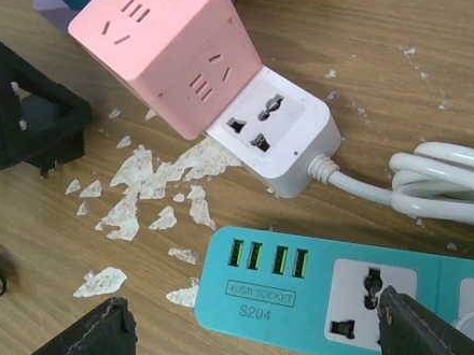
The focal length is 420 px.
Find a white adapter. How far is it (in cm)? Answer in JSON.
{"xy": [274, 126], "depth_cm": 21.5}
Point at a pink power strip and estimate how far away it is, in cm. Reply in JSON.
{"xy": [162, 26], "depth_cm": 17.9}
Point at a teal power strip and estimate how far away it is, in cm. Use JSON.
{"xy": [265, 287], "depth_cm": 18.7}
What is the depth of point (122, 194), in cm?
27.0
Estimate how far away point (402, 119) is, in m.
0.225
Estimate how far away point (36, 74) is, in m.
0.237
